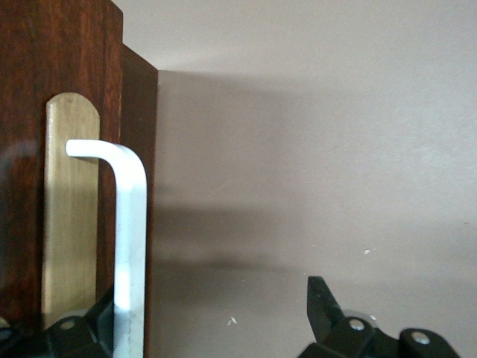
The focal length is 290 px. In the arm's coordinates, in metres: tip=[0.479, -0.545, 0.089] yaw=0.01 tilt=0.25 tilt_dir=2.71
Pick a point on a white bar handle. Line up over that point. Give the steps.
White bar handle: pixel (130, 174)
Going straight down, the gripper lands at: (255, 252)
Gap right in the picture ≈ -0.022 m
Gap up in the picture ≈ 0.065 m
Picture right, in the arm's axes = (cos(yaw), sin(yaw)) = (cos(0.01), sin(0.01)) = (1.000, 0.010)
Picture up, in the arm's axes = (-sin(yaw), cos(yaw)) = (-0.010, 1.000)
Move = gap right × picture right + gap up × picture up = -0.022 × (1.000, 0.010) + 0.065 × (-0.010, 1.000) = (-0.023, 0.065) m
Goal = tip + move = (0.479, -0.545) + (-0.023, 0.065) = (0.456, -0.480) m
Distance to move = √((-0.023)² + 0.065²) = 0.069 m
Lined up already (within 0.02 m)? 0.069 ≥ 0.02, so no
